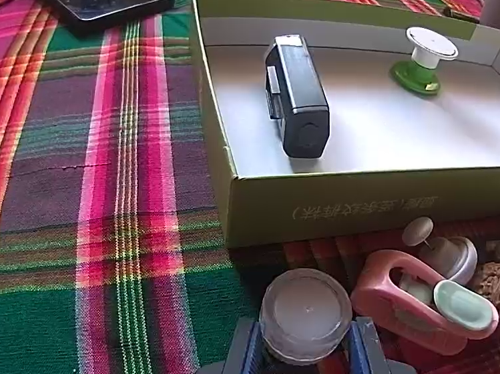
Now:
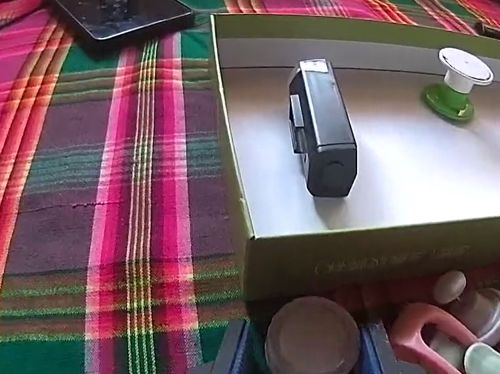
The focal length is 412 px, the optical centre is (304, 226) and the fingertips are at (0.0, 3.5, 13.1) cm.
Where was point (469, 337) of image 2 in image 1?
[437, 277]
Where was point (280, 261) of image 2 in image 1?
[261, 208]
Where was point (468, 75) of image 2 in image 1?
[434, 51]
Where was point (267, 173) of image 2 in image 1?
[246, 136]
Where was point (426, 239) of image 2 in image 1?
[396, 188]
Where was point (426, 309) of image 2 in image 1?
[396, 254]
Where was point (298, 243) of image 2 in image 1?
[277, 184]
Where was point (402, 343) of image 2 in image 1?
[373, 286]
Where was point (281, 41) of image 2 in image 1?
[257, 20]
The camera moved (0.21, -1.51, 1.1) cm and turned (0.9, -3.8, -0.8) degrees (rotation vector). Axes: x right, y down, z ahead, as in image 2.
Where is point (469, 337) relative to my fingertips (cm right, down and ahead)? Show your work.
Match in image 1: (437, 277)
Lens distortion: too large to triangulate
Estimated depth ≈ 11.9 cm
Right of the camera ≈ 5.2 cm
Down from the camera ≈ 3.5 cm
From the fingertips = (right, down, depth) − fingertips = (5.2, 3.5, 11.9) − (0.0, 3.5, 13.1) = (5.2, 0.0, -1.2) cm
Between the fingers? no
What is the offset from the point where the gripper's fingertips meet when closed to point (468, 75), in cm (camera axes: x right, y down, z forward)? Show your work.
Match in image 1: (434, 51)
Lens distortion: too large to triangulate
Estimated depth ≈ 19.9 cm
Right of the camera ≈ 8.9 cm
Down from the camera ≈ -8.1 cm
From the fingertips = (right, down, depth) − fingertips = (8.9, -8.1, 19.9) − (0.0, 3.5, 13.1) = (8.9, -11.6, 6.8) cm
Between the fingers? no
